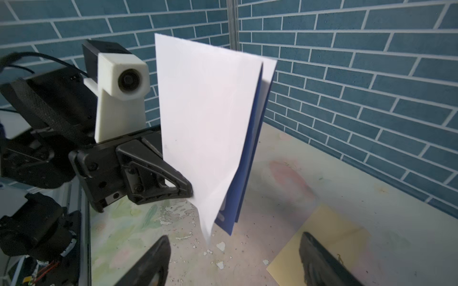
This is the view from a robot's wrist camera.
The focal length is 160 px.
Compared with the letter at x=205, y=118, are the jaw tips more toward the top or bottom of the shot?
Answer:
The jaw tips are nearer the bottom of the shot than the letter at x=205, y=118.
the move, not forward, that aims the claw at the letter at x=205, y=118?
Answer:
Roughly 1.6 centimeters to the left and 5.7 centimeters up.
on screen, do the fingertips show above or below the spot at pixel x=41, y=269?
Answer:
The fingertips appear above the spot at pixel x=41, y=269 in the shot.
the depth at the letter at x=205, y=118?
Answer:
10.5 centimeters, roughly.
